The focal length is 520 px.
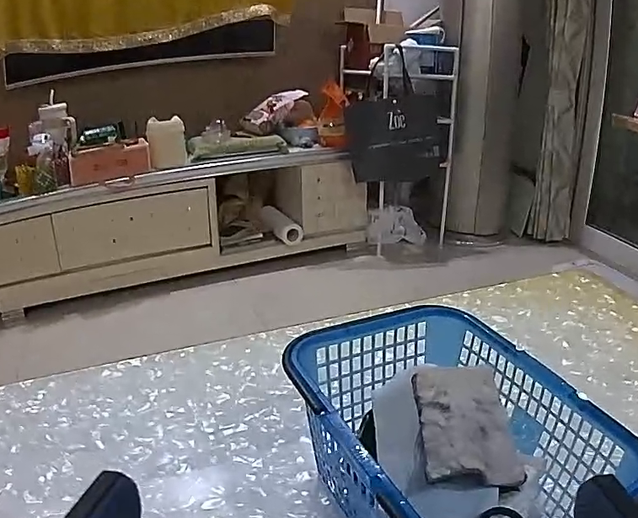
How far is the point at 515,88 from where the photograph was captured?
2.07m

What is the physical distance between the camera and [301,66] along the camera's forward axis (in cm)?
202.8

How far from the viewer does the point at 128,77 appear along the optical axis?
176.2cm

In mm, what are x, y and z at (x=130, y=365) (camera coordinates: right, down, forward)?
(-241, 129, 614)

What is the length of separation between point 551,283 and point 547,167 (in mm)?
1465

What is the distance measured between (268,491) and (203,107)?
5.740 ft

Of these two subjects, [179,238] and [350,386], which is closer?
[350,386]

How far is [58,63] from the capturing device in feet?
5.27

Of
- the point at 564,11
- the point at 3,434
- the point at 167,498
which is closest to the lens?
the point at 167,498

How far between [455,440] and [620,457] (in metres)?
0.12

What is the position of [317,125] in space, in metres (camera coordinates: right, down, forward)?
(-0.010, -0.500, 1.894)

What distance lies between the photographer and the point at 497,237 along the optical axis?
226.5 cm

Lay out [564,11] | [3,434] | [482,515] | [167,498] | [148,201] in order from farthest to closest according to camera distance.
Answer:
[564,11]
[148,201]
[3,434]
[167,498]
[482,515]

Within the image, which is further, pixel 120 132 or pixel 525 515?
pixel 120 132

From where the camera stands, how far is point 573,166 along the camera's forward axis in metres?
2.11

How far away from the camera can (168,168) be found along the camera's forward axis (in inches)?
66.00

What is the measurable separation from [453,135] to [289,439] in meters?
1.71

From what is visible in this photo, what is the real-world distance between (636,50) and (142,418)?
234.6 centimetres

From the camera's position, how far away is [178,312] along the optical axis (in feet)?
5.30

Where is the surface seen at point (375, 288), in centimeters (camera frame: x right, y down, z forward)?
(19.6, 10.2, 178.3)

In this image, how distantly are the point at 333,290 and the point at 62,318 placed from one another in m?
0.94

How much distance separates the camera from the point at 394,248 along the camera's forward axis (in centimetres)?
212.0

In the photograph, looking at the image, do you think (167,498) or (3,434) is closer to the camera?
(167,498)
